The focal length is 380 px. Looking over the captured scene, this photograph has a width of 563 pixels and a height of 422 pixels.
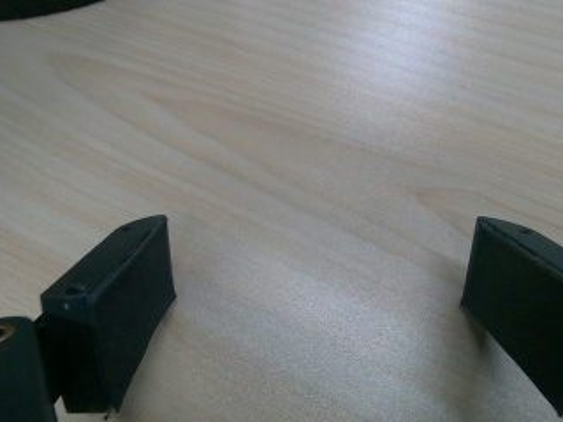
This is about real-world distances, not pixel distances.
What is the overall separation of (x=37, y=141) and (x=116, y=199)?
3.9 centimetres

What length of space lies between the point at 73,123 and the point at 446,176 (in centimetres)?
12.7

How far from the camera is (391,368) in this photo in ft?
0.31

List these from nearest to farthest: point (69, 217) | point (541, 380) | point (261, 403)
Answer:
point (541, 380), point (261, 403), point (69, 217)

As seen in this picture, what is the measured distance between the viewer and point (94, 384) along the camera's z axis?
0.06 meters

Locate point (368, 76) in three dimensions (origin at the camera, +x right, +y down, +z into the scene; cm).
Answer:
(3.3, -5.1, 14.3)

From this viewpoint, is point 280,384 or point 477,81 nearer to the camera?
point 280,384

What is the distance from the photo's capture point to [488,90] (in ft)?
0.46

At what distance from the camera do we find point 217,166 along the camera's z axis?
12.4 centimetres

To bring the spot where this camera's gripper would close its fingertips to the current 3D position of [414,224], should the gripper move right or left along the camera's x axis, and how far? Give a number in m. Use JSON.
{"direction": "right", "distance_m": 0.031}

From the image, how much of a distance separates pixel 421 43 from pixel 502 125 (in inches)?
1.86

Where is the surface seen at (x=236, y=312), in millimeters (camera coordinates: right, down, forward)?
(-12, 27, 102)

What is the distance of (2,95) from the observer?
140 mm

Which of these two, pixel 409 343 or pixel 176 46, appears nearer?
pixel 409 343

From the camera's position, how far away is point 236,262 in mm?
109

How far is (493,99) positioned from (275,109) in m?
0.08

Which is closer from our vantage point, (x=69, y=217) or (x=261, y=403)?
(x=261, y=403)

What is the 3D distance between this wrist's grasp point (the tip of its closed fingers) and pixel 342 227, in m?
0.009

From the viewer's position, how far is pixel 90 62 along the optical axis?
0.485 ft

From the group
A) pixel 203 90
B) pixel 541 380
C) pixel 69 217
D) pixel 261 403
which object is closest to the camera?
pixel 541 380

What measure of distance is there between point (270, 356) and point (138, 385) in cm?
3.3

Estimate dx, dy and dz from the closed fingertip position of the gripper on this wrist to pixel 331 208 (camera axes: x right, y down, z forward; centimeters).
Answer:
(0.6, -0.7, 0.5)

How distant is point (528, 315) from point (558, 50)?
131mm

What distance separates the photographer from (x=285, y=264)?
4.27 inches

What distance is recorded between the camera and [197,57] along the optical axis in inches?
5.85

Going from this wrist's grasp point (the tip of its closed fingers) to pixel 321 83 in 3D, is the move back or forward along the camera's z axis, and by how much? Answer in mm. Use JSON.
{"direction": "forward", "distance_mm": 29}

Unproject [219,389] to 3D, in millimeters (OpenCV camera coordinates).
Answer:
(-15, 44, 93)
